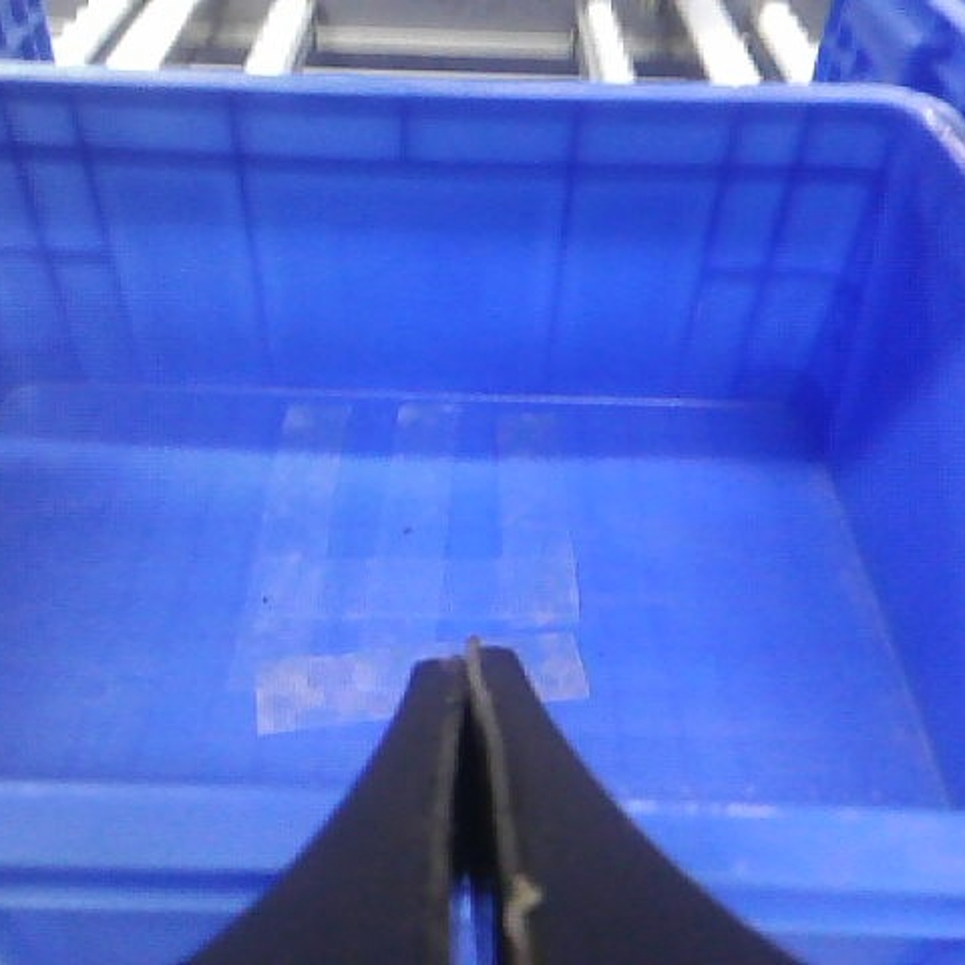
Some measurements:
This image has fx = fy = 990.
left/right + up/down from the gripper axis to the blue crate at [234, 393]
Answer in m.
Move the gripper 0.113 metres left and 0.072 metres down.
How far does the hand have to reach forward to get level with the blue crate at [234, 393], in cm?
Approximately 37.8 centimetres.
